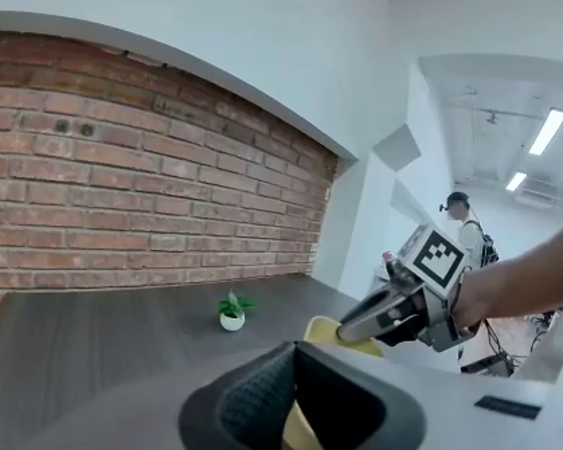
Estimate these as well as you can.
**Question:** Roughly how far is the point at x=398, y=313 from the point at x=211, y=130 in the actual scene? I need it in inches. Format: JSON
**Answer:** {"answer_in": 27.9}

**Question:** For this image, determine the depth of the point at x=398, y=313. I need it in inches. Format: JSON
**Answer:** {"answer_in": 8.2}

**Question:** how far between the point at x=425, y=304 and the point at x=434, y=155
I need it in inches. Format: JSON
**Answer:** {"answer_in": 110.0}

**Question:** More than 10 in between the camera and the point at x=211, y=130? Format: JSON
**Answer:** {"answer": true}

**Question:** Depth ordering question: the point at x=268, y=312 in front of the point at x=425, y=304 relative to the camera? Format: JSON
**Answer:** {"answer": false}

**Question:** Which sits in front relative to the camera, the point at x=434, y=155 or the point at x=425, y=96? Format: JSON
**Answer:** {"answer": "point at x=425, y=96"}

